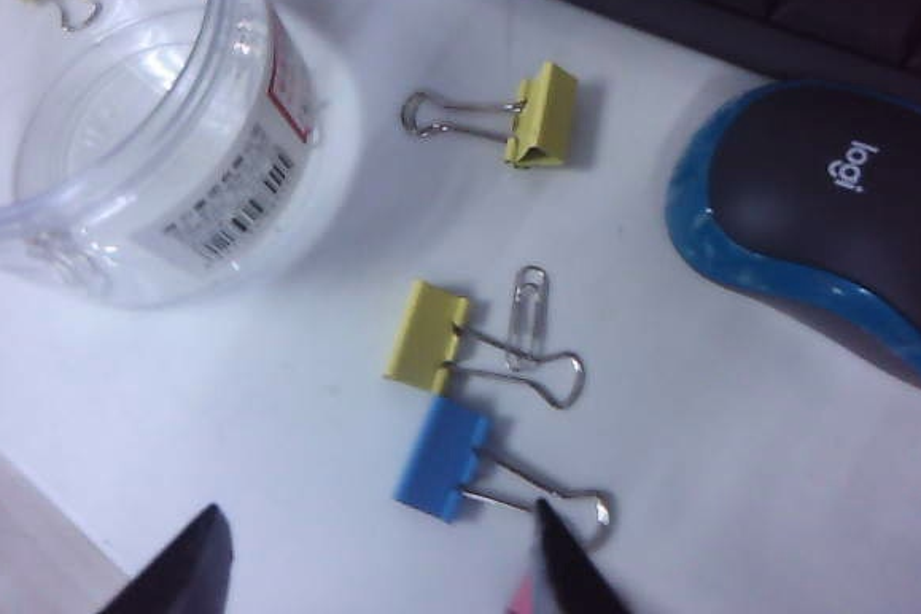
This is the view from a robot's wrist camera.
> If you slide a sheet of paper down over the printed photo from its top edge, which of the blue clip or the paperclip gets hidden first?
The paperclip
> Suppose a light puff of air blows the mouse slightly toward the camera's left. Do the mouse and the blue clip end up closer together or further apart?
Closer together
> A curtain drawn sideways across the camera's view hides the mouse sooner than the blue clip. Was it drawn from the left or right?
Right
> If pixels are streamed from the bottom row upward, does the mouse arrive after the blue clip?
Yes
